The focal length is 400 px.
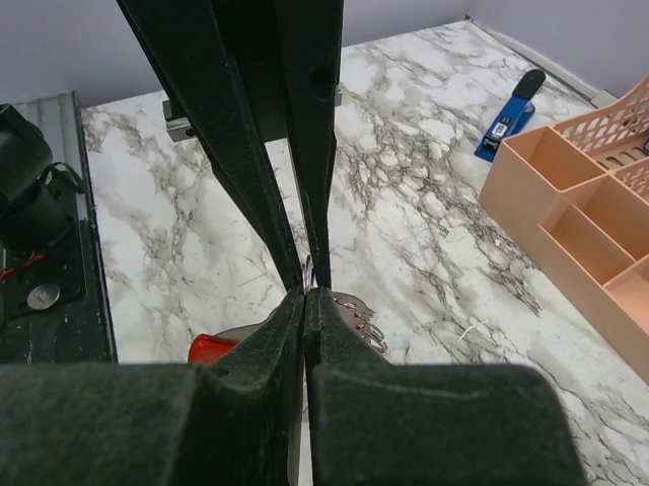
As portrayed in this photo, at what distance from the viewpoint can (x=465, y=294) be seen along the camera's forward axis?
0.40 meters

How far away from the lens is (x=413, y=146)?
53.3cm

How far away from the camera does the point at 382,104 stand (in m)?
0.59

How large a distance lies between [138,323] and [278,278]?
139 millimetres

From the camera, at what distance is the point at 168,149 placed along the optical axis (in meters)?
0.53

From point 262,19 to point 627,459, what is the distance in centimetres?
39.3

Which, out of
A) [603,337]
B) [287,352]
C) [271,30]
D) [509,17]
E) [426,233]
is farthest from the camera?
[509,17]

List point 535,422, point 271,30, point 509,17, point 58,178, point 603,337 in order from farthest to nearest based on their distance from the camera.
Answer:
1. point 509,17
2. point 58,178
3. point 603,337
4. point 271,30
5. point 535,422

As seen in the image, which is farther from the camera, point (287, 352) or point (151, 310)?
point (151, 310)

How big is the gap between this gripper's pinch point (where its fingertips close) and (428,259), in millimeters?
296

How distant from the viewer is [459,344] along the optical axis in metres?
0.36

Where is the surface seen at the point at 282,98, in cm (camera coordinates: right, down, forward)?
(-1.4, -4.8, 13.0)

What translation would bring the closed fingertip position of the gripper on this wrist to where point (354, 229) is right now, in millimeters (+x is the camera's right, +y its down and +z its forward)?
(38, -36, 298)

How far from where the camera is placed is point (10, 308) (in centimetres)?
38.2

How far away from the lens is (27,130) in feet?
1.16

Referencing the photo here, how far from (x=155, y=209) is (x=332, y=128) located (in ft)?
1.28

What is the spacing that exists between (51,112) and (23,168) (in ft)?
0.96

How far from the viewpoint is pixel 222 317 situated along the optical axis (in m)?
0.38

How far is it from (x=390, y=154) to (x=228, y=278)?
26.6 cm

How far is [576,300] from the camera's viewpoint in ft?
1.25

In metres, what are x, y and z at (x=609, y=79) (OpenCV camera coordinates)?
(0.433, -0.253, 0.602)

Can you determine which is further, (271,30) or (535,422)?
(271,30)

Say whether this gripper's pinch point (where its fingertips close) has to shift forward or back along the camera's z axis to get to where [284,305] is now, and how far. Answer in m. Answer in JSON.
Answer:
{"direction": "back", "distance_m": 0.029}

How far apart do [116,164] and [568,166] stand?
53.4cm

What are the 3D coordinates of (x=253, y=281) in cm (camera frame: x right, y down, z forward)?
(-7.4, 3.8, 40.5)

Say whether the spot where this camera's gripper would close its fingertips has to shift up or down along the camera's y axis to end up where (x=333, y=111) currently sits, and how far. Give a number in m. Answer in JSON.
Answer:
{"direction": "up", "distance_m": 0.062}

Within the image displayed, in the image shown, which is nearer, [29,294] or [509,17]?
[29,294]
